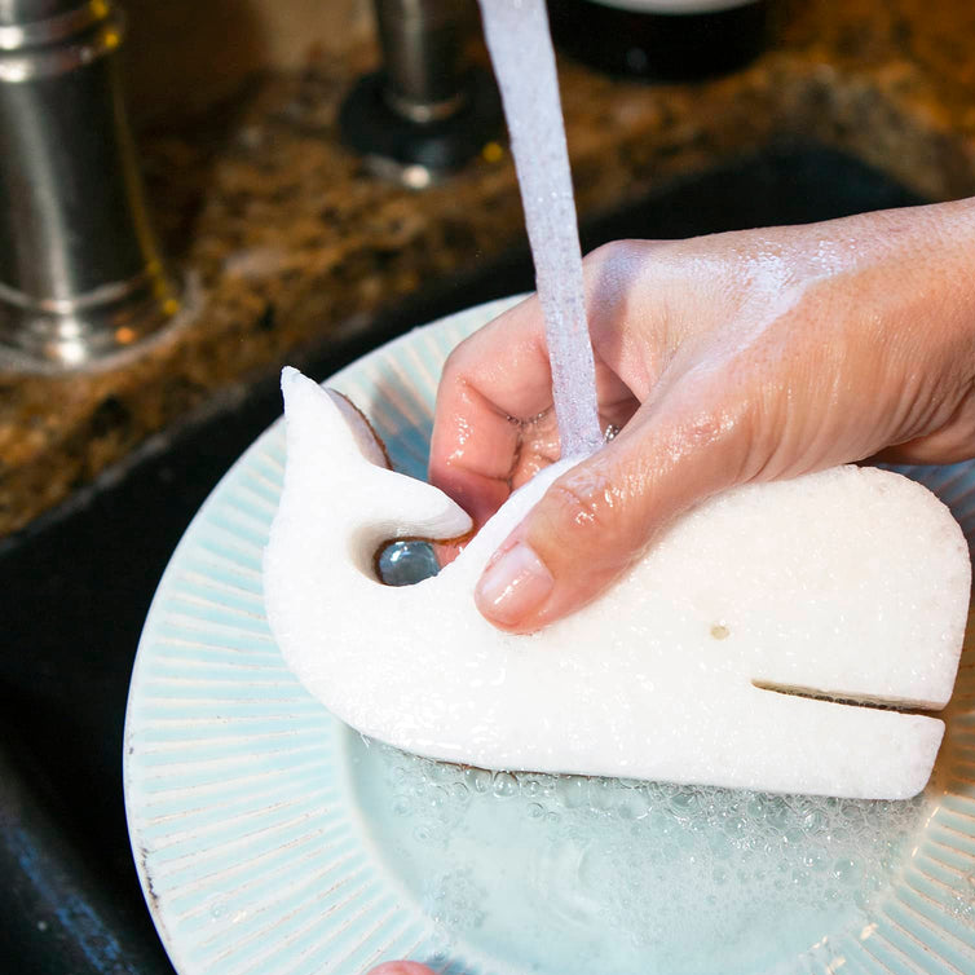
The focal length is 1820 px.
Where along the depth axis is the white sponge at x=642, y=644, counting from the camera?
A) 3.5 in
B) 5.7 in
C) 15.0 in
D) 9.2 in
C)
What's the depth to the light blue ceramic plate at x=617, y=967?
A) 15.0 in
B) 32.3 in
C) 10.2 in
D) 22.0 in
A)
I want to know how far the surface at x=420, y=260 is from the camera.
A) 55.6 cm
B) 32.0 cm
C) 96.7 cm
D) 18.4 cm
A)
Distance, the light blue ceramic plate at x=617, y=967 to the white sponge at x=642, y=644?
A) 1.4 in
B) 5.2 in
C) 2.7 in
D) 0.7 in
C)
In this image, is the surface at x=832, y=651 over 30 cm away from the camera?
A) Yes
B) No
A)
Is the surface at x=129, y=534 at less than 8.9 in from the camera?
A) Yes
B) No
B)
